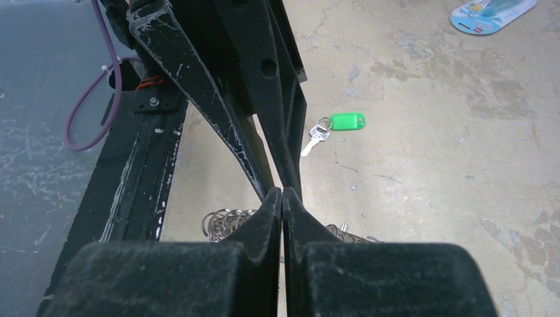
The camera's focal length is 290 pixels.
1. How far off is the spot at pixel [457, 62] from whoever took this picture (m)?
Its depth is about 0.431 m.
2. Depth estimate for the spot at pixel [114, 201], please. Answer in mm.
Depth: 354 mm.
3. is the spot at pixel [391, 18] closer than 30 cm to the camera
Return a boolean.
false
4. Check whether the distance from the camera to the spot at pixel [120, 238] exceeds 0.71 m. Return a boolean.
false
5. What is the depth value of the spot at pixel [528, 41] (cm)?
Approximately 44.1 cm.
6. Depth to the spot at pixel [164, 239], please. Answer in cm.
The depth is 33.1 cm.
